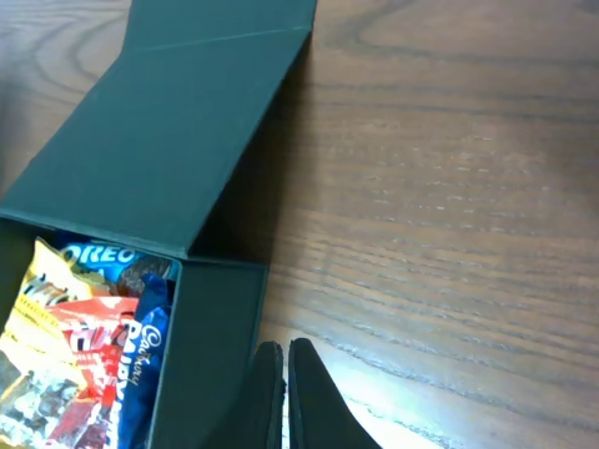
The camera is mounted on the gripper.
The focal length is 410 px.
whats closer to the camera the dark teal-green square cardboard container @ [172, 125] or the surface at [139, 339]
The surface at [139, 339]
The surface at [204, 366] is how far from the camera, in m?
0.228 m
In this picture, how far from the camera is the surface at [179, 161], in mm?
241 mm
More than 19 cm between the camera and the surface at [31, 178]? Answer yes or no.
Yes
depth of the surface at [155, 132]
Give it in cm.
26.8 cm
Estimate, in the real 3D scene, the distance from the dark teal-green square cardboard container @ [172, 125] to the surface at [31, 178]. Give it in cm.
12.5 cm
